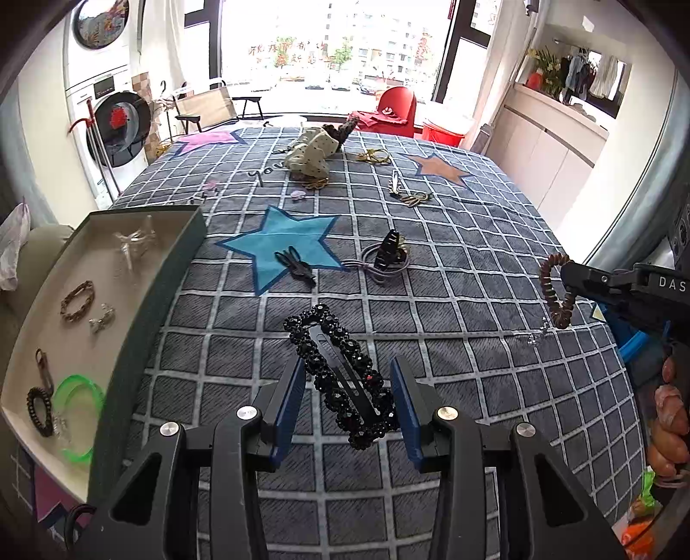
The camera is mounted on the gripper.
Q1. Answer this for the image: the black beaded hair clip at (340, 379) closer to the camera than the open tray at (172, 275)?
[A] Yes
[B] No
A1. [A]

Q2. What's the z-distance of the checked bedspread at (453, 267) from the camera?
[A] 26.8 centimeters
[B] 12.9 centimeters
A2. [A]

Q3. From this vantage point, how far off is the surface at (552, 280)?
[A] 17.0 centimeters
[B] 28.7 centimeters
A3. [B]

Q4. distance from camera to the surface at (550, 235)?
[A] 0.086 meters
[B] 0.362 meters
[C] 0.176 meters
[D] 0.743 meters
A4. [B]

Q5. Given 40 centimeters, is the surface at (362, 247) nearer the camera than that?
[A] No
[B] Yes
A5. [B]

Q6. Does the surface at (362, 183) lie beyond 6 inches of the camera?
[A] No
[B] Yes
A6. [B]

